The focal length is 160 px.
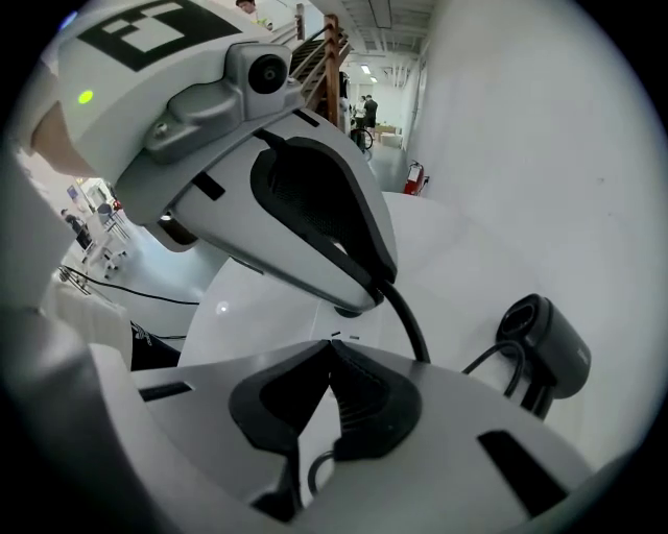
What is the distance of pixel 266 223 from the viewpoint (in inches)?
3.27

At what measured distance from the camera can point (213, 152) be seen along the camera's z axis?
71mm

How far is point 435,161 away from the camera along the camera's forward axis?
105.3cm

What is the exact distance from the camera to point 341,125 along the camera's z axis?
2043mm

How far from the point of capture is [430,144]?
1180mm

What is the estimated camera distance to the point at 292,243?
9.1 cm

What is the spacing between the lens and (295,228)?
0.302 feet

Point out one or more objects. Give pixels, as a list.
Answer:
- black hair dryer (548,344)

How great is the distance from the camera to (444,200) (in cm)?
88.7
